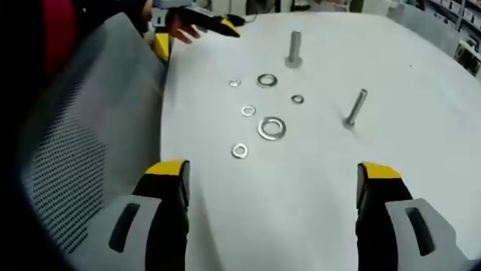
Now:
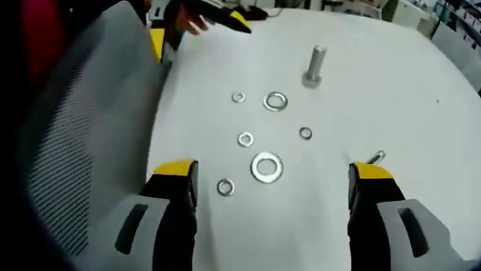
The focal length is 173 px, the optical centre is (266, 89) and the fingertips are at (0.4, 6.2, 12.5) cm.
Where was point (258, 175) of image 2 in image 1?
[265, 136]
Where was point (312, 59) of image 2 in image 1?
[291, 42]
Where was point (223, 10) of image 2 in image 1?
[215, 18]
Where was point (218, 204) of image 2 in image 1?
[227, 175]
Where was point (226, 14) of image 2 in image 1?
[217, 21]
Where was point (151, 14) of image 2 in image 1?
[153, 22]
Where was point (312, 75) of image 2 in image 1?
[294, 56]
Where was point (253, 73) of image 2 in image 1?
[244, 64]
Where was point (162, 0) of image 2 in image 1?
[161, 10]
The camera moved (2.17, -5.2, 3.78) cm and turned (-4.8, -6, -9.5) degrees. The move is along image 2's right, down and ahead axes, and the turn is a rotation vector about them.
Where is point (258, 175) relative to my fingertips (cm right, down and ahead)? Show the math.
Match in image 1: (265, 136)
Lens distortion: too large to triangulate
Estimated depth ≈ 16.9 cm
Right of the camera ≈ -0.9 cm
Down from the camera ≈ 9.2 cm
Offset = (right, down, depth) − fingertips = (-0.9, 9.2, 16.9) − (0.4, 6.2, 12.5) = (-1.3, 3.0, 4.4) cm
If I closed now, would that point be between the fingertips? no
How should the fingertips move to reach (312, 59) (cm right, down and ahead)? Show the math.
Match in image 1: (291, 42)
Lens distortion: small
With the camera's turn undone = (291, 42) rotated by (4.8, 6, 9.5) degrees = (320, 31)
Parallax in y = 31 − 59 = -28 px
Pixels from centre = 31 − 89 = -58 px
Depth = (focal length × move down − pixels from centre × move ahead) / parallax = (173 × (-5.2) − (-58) × 3.78) / (-28) = (-899.6 − (-219.24)) / (-28) = -680.36 / (-28) = 24.3 cm
Right of the camera ≈ 6.7 cm
Down from the camera ≈ -4.4 cm
Offset = (right, down, depth) − fingertips = (6.7, -4.4, 24.3) − (0.4, 6.2, 12.5) = (6.3, -10.6, 11.8) cm
If I closed now, would that point be between the fingertips? no
